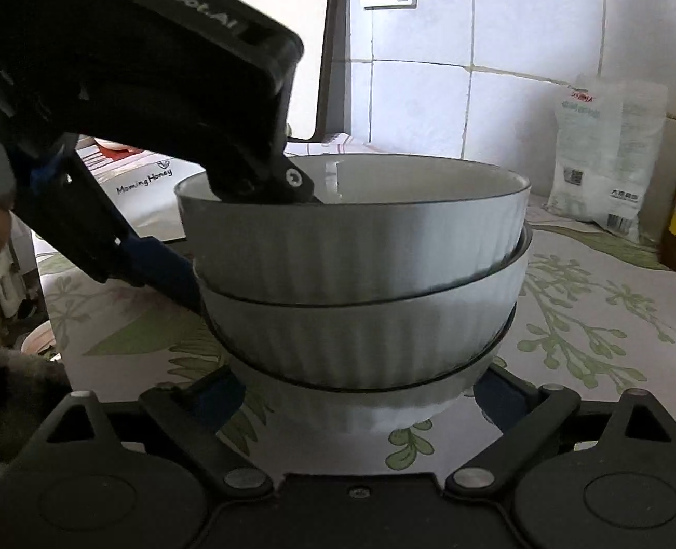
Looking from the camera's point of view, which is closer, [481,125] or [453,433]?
[453,433]

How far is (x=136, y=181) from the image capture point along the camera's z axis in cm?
32.1

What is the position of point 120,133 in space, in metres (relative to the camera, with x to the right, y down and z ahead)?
(-0.055, -0.035, 0.081)

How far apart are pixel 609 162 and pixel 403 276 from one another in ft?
1.086

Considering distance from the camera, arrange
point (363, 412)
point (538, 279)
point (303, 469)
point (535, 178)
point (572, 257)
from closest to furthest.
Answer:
point (363, 412), point (303, 469), point (538, 279), point (572, 257), point (535, 178)

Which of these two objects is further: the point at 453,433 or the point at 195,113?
the point at 453,433

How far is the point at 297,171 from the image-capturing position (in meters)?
0.098

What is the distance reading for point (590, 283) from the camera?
24.2 centimetres

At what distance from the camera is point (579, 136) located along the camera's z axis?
0.296 metres

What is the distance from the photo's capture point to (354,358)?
0.090 meters

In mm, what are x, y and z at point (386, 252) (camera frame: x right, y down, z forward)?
(9, -4, 75)

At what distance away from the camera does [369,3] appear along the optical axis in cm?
43.1

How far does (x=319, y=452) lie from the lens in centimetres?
14.6

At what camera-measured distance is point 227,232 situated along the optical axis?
0.264ft

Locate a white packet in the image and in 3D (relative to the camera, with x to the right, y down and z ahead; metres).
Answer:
(608, 154), at (0.249, -0.114, 0.283)

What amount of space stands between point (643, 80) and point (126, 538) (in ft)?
1.475

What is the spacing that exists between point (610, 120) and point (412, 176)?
0.274 metres

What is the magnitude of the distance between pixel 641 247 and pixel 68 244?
1.404 ft

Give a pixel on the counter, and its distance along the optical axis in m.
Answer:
(623, 335), 0.192 m
